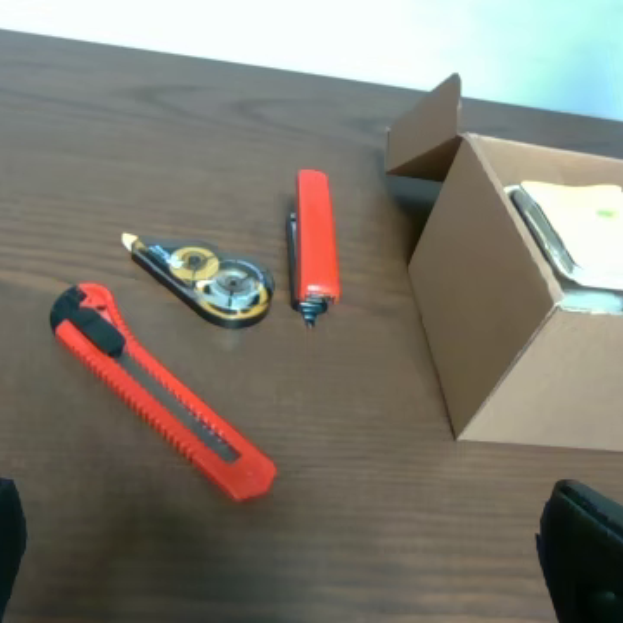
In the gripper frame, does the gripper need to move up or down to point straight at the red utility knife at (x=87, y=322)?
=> down
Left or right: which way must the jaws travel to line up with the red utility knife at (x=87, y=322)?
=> left
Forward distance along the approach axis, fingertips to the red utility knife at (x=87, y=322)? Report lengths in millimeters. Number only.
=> 176
